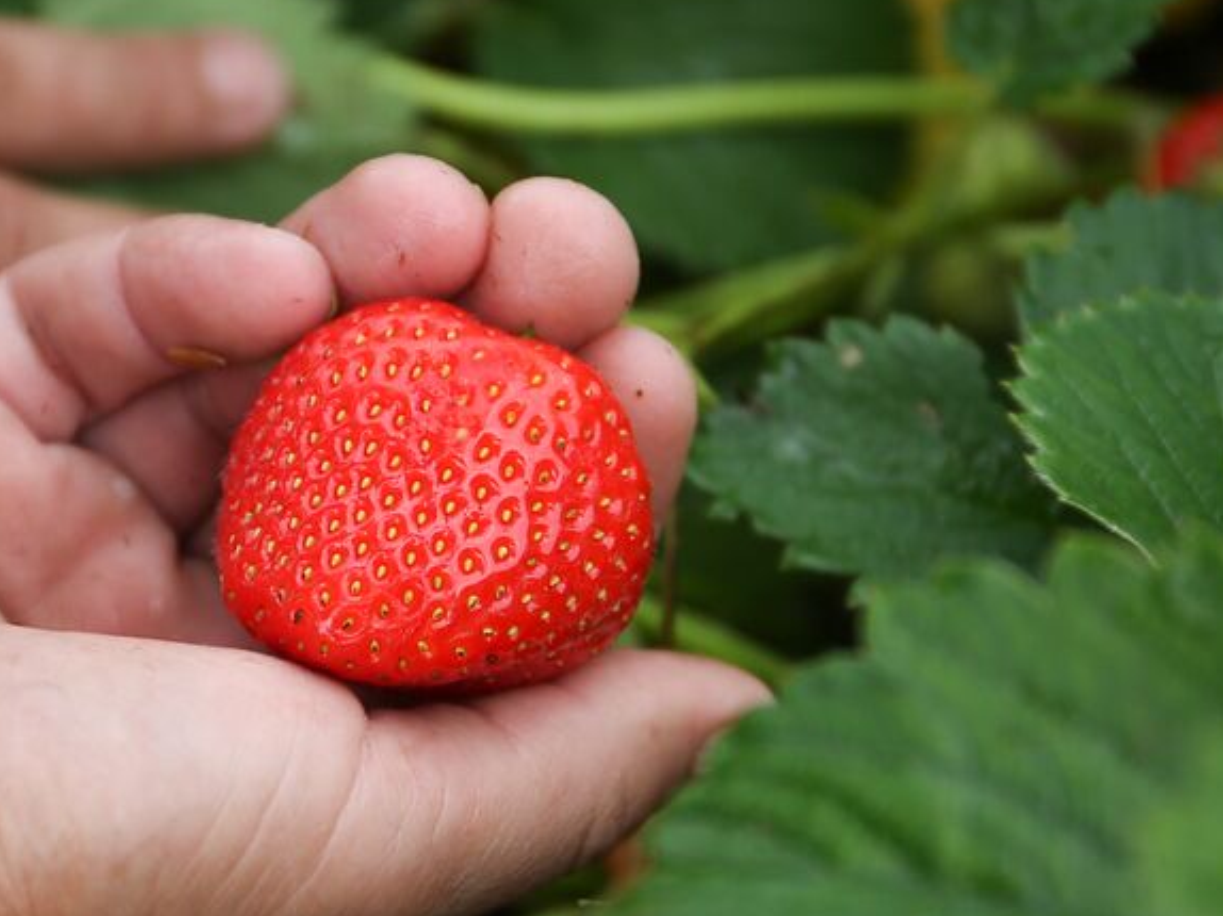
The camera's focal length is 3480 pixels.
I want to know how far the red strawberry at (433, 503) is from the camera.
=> 335 mm
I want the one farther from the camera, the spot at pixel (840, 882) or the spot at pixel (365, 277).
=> the spot at pixel (365, 277)
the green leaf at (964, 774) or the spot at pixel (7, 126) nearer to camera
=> the green leaf at (964, 774)
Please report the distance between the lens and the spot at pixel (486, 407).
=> 337 mm
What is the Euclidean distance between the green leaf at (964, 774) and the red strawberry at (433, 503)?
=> 87 mm
